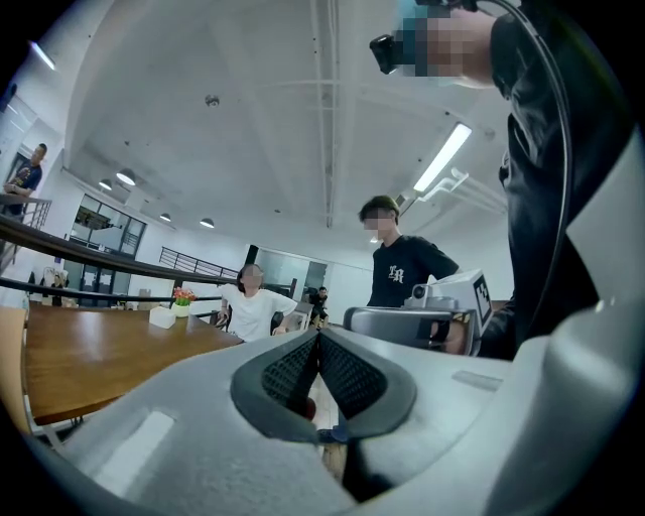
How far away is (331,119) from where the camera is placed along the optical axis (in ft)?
5.721

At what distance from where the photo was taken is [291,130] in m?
2.178

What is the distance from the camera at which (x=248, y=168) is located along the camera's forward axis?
3.312 metres

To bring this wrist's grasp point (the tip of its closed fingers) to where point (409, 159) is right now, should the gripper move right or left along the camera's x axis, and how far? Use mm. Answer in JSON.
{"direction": "right", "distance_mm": 1492}

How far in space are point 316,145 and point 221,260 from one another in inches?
219.48

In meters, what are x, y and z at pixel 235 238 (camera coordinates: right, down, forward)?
(-3.431, -0.727, 5.686)

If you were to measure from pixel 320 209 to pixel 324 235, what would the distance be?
1127 millimetres

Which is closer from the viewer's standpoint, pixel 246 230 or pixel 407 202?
pixel 407 202

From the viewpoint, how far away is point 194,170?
11.543 feet

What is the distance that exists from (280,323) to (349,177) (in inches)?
118.92

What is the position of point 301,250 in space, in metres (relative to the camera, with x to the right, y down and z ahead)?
(-0.667, -0.213, 5.512)

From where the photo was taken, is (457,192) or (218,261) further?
(218,261)

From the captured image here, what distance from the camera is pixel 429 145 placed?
5.537ft

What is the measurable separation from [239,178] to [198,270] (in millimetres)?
4529

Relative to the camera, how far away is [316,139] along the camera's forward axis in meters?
2.299

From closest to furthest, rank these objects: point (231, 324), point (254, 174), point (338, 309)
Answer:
point (231, 324) < point (254, 174) < point (338, 309)

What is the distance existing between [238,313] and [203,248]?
6.333 m

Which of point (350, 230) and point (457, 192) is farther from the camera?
point (350, 230)

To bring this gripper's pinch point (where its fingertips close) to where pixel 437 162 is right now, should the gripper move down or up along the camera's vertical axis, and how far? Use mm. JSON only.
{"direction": "up", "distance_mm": 1207}

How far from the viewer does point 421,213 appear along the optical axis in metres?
2.420

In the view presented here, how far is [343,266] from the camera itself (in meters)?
5.384

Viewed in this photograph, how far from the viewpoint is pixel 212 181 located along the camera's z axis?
404.3cm

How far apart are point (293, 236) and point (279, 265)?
1.309 m

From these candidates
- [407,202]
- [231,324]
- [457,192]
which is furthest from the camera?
[407,202]

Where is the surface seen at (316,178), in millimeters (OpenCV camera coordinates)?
(-74, -1828, 3361)

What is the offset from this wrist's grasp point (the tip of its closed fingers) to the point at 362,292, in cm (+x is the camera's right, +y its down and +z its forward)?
(147.2, 123.2, 504.8)

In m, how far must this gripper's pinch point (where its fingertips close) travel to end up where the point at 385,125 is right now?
2.625
